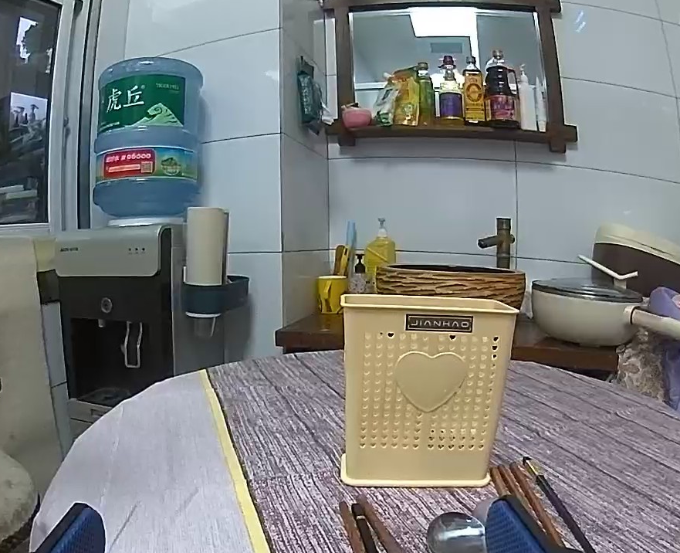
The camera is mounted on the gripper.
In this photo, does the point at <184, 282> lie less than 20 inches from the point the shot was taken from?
no

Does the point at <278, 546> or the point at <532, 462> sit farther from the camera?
The point at <532, 462> is the more distant one.

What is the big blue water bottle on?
A water dispenser

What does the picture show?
A cream perforated holder with a heart design stands on a cloth-covered round table with utensils beside it, in a tiled room with a water dispenser, a sink and a shelf of bottles.

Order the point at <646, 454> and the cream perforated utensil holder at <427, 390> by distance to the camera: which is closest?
The cream perforated utensil holder at <427, 390>, it seems.

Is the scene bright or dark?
Fairly bright

